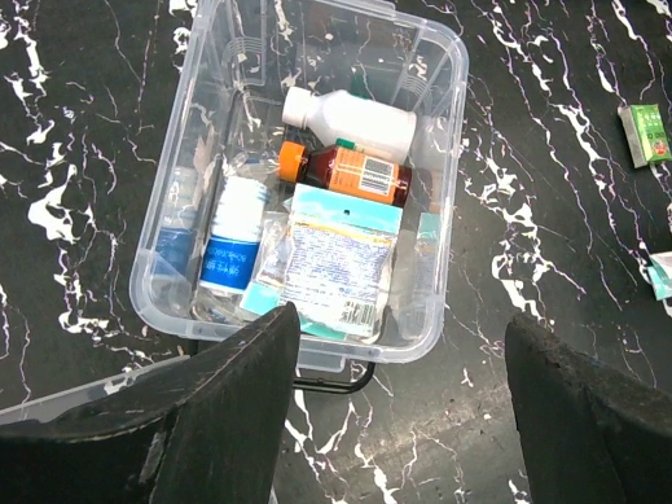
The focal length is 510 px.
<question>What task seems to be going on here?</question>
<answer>A gripper seems to be packing items into a clear plastic bin or taking them out of it.</answer>
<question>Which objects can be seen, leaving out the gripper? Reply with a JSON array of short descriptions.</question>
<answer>["clear plastic bin", "plain white bottle", "brown bottle with orange cap and orange label", "white bottle with blue label", "clear packet with light blue top and printed label", "small green box", "partly visible white and teal packet", "edge of another plastic container"]</answer>
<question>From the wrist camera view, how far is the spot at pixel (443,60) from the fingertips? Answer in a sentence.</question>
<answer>The distance separating the spot at pixel (443,60) from the fingertips is 238 millimeters.</answer>
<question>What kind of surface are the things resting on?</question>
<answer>A black marble-look surface with white veins</answer>
